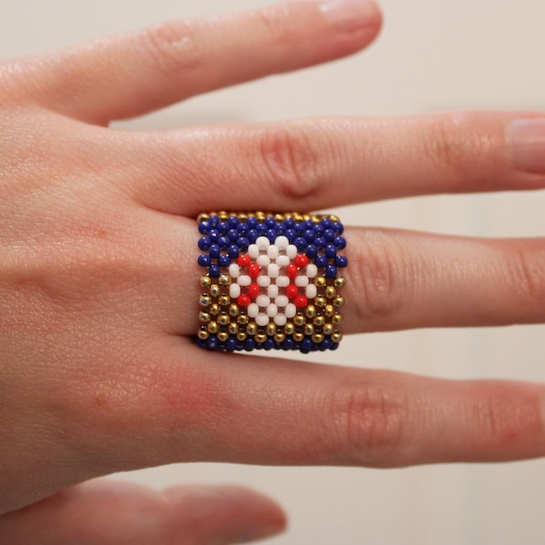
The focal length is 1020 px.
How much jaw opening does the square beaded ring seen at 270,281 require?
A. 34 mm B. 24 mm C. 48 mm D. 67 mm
B
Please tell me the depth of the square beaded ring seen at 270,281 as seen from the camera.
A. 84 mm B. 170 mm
B
